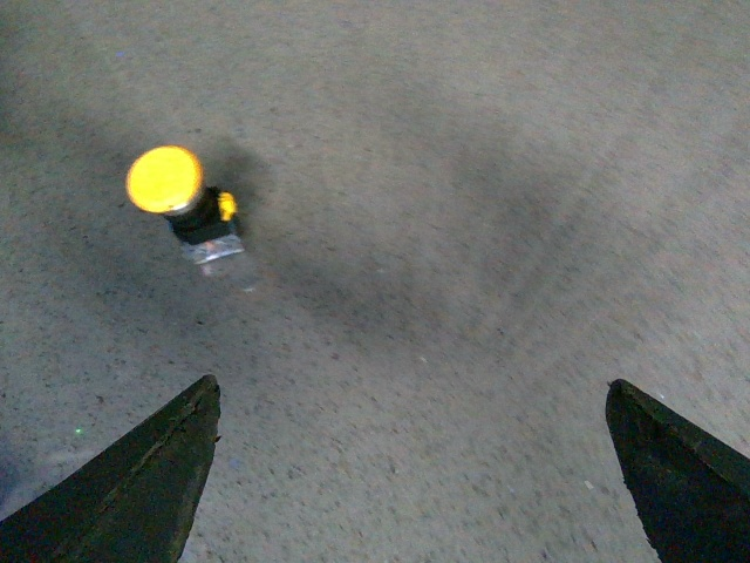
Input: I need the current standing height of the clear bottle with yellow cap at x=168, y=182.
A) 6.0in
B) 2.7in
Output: B
